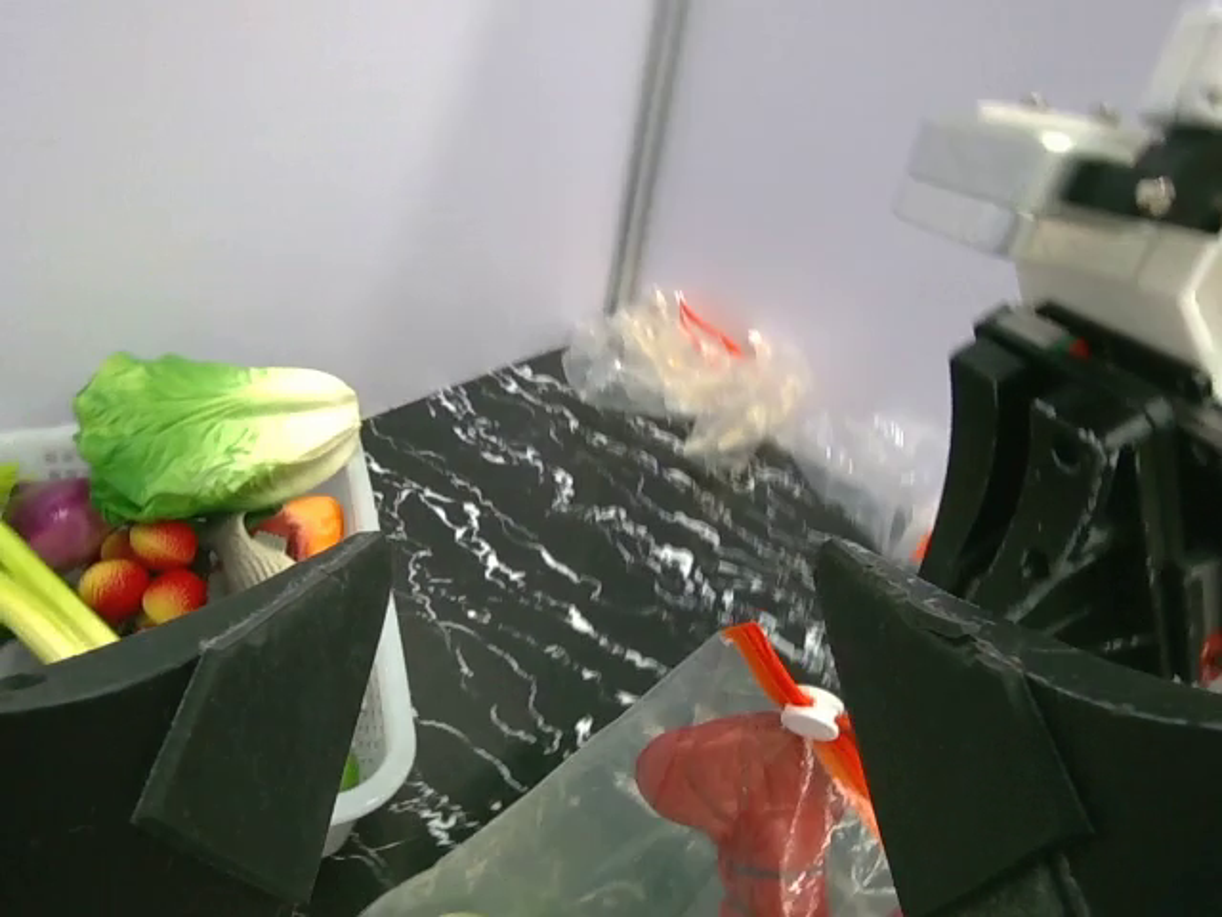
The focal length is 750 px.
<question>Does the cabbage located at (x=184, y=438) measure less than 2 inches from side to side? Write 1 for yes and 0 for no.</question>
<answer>0</answer>
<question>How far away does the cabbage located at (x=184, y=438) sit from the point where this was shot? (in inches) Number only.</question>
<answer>18.6</answer>
